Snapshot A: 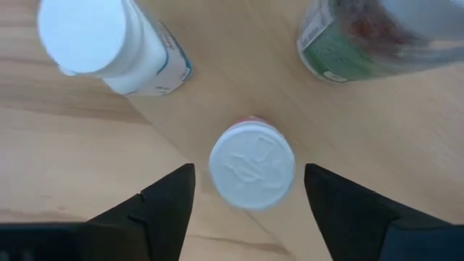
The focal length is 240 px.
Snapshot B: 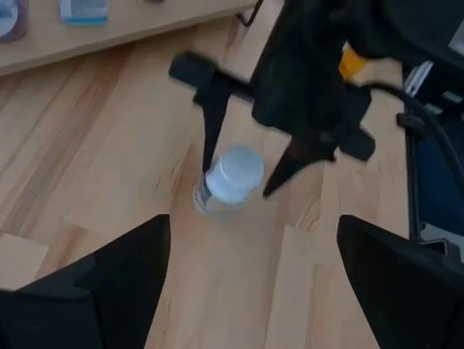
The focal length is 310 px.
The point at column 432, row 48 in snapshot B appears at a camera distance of 168 millimeters.
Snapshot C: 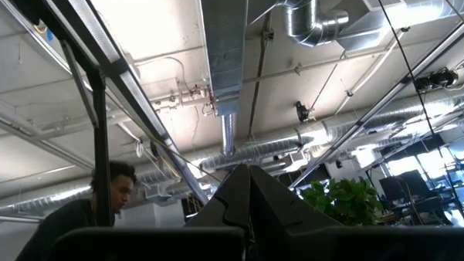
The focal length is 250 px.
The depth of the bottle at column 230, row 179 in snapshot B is 276 millimeters.
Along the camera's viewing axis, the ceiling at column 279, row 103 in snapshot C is 3725 millimeters out.
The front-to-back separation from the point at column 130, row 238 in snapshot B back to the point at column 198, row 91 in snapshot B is 162 millimeters.
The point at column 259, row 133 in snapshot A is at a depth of 103 millimeters.
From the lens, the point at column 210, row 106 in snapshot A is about 179 millimeters away.
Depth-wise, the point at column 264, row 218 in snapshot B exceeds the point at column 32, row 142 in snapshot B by 59 millimeters.
